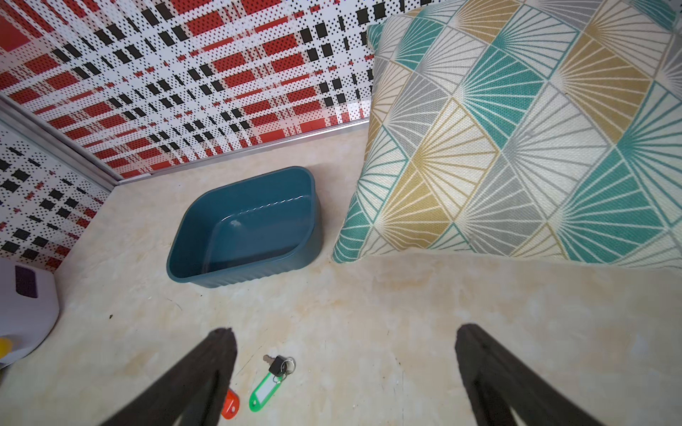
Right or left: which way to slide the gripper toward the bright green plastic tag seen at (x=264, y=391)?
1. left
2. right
1
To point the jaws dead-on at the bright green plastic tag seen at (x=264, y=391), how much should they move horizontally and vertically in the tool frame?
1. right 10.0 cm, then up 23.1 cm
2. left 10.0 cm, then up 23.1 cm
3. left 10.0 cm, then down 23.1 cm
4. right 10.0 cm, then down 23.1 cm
3
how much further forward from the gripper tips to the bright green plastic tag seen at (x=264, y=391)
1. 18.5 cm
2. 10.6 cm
2
